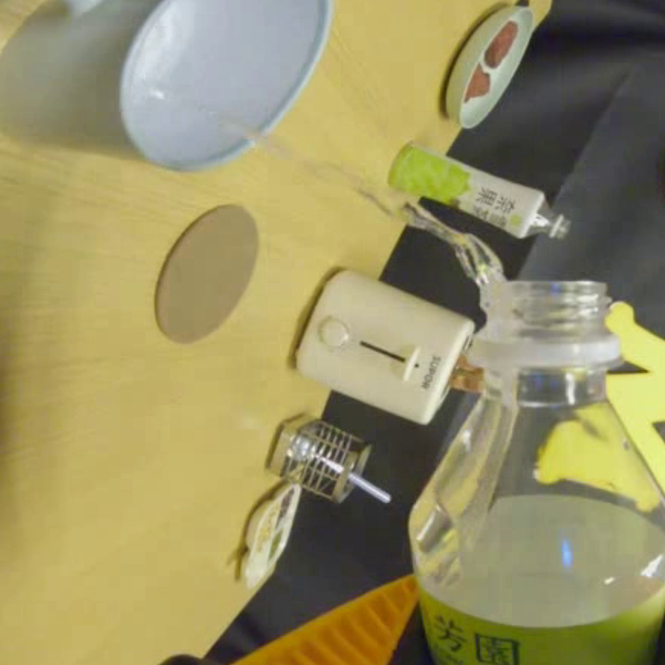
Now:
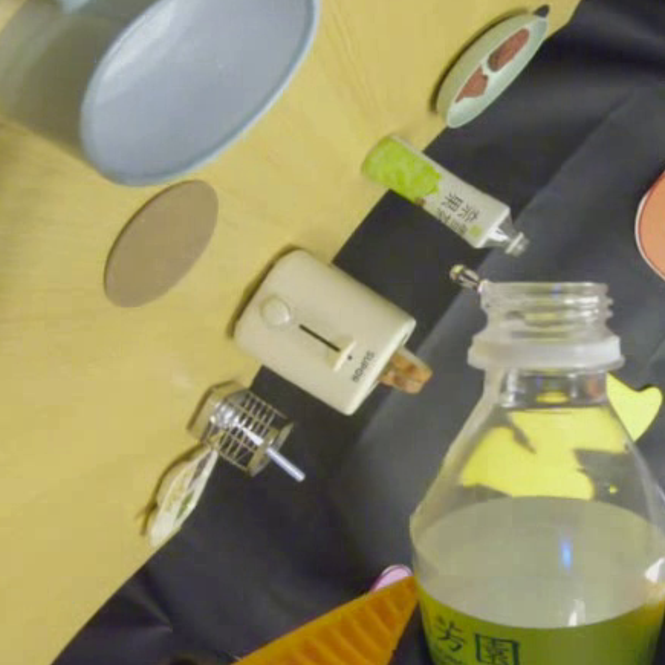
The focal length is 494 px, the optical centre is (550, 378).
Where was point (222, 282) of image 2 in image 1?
[274, 310]
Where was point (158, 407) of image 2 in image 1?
[232, 447]
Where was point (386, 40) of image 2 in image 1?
[383, 49]
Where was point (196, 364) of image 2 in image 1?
[263, 400]
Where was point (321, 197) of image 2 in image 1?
[356, 215]
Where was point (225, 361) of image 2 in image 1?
[292, 394]
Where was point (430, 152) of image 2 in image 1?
[452, 153]
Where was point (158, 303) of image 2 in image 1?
[214, 336]
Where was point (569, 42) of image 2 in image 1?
[557, 29]
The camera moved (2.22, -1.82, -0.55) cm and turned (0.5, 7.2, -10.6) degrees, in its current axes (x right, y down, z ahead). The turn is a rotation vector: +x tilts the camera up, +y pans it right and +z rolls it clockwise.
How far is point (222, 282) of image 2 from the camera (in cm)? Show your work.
Same point in image 1: (274, 310)
Lens distortion: too large to triangulate
Estimated depth ≈ 42.8 cm
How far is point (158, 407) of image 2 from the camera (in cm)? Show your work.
Same point in image 1: (232, 447)
Lens distortion: too large to triangulate
Estimated depth ≈ 44.1 cm
